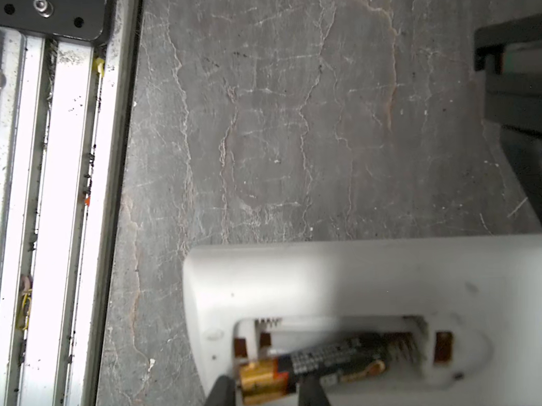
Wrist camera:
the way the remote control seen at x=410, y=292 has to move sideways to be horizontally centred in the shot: left.
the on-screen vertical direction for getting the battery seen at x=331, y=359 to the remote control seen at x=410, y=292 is up
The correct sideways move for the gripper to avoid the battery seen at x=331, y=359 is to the left.
